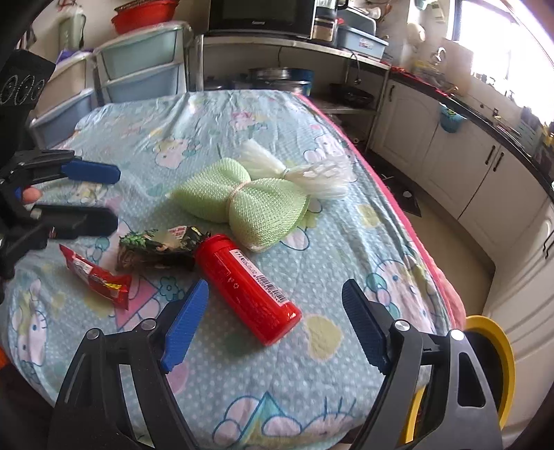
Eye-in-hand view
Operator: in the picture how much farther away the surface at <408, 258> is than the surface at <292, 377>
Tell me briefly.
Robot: by 7.4 centimetres
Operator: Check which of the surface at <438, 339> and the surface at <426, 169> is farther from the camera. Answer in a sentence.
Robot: The surface at <426, 169> is more distant.
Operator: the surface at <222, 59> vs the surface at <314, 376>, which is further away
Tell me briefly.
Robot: Probably the surface at <222, 59>.
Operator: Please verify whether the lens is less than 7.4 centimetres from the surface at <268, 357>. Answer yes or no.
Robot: No
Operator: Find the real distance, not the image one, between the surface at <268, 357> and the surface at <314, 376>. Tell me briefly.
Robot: Somewhere around 3.5 centimetres.
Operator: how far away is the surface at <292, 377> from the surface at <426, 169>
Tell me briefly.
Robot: ~143.4 centimetres
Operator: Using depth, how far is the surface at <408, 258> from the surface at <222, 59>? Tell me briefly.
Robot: Estimated: 126.1 centimetres.
